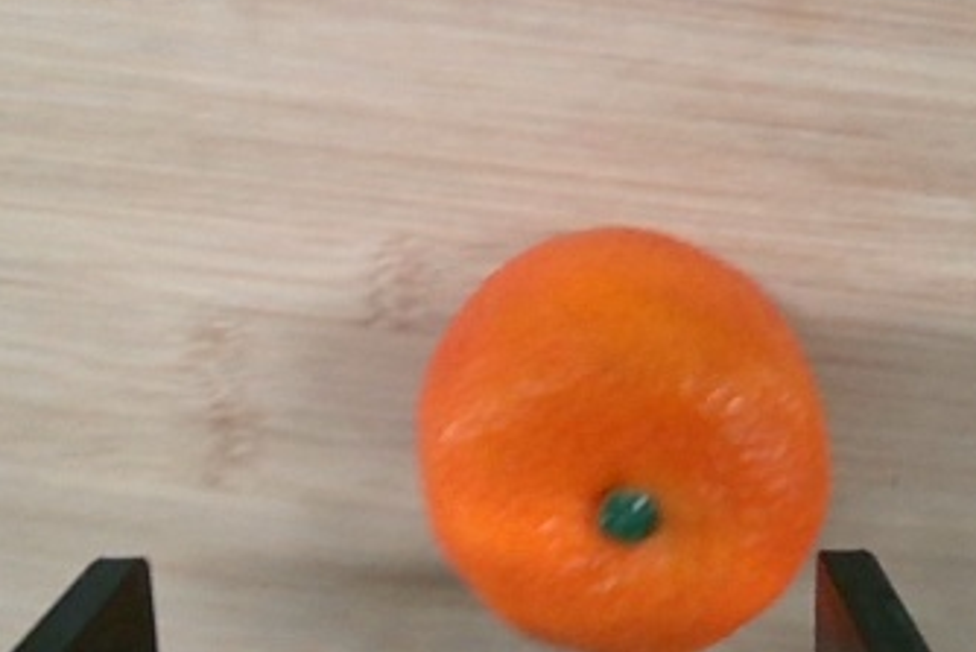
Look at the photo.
Which way the orange located at (620, 413) moves to reach the board located at (100, 141), left or right in the image: left.
The answer for where the orange located at (620, 413) is vertically in the image relative to the board located at (100, 141) is down.
